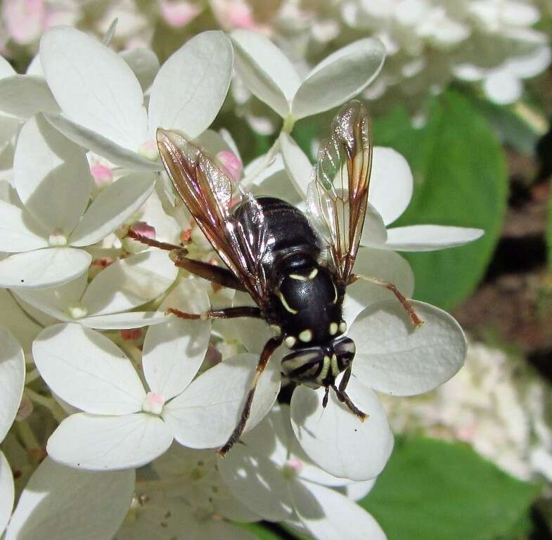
- the flower petal at (93, 86) length estimate (centimeters): 1
- the fly real-world length (centimeters): 2
- camera depth of the fly (centimeters): 9
